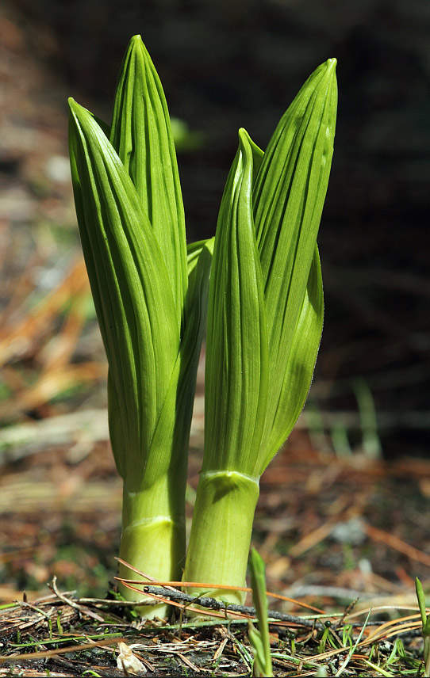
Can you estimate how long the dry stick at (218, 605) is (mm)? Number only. 80
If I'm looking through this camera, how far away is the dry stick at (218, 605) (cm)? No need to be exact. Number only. 33
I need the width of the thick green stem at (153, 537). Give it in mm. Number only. 25
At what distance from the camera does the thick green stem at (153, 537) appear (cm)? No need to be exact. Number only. 35
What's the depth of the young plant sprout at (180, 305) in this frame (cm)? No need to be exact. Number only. 35
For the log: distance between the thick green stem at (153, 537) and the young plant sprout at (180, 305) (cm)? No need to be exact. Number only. 9
